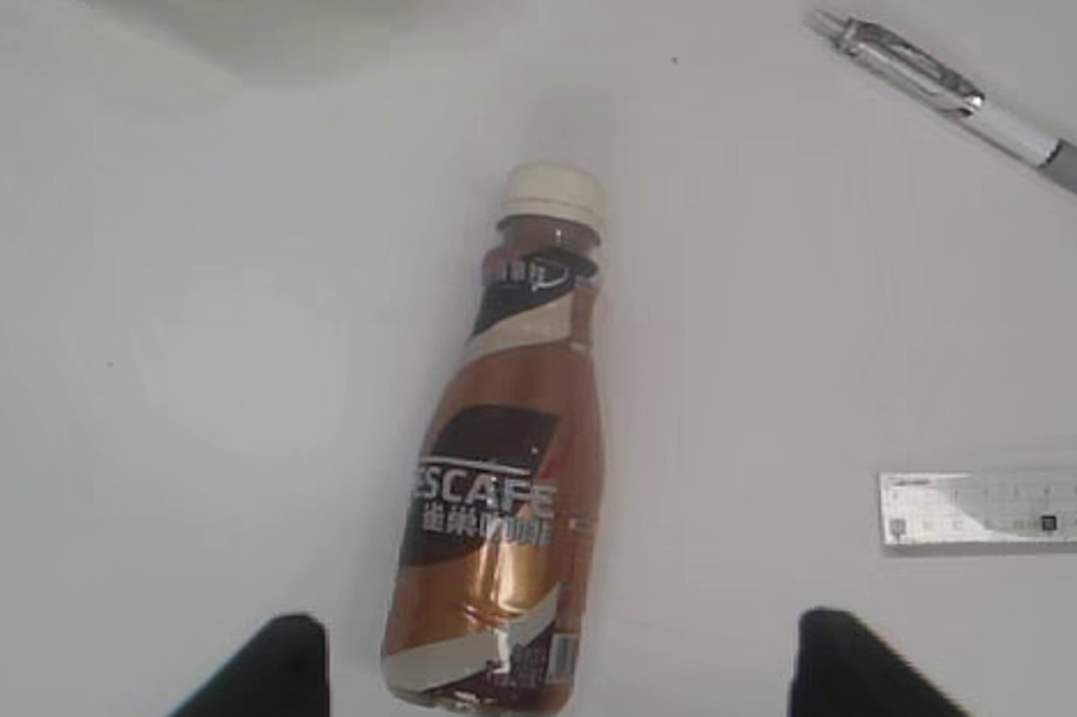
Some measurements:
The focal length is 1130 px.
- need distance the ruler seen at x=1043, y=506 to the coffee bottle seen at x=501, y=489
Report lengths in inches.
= 7.6
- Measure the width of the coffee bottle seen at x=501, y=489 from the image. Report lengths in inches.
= 2.0
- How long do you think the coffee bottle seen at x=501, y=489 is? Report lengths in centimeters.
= 16.1
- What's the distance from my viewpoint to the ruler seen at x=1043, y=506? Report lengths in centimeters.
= 38.4
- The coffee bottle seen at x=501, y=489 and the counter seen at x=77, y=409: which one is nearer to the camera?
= coffee bottle
